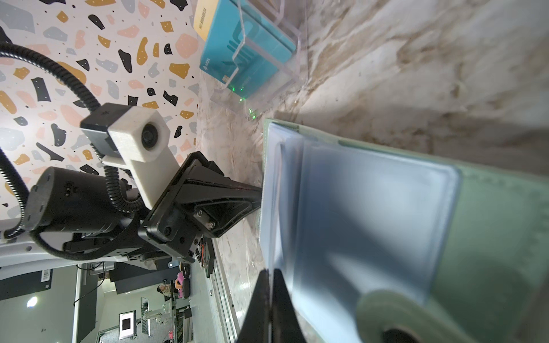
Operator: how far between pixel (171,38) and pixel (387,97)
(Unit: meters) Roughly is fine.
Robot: 0.62 meters.
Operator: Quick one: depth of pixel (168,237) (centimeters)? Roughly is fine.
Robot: 17 centimeters.
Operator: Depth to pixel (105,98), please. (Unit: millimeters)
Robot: 530 millimeters.
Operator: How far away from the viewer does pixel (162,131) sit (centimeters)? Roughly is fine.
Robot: 15 centimeters.
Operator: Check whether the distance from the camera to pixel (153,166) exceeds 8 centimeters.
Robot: Yes.
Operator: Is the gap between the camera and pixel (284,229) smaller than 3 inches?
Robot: No.
